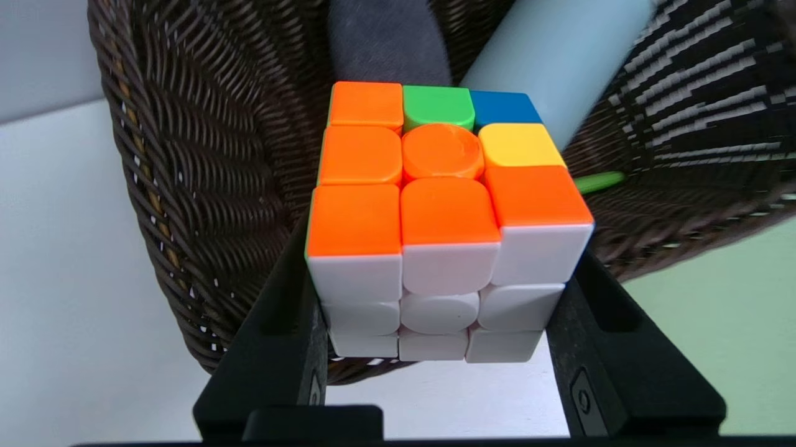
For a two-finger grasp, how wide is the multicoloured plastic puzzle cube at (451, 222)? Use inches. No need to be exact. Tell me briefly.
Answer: About 2 inches, judging by the image.
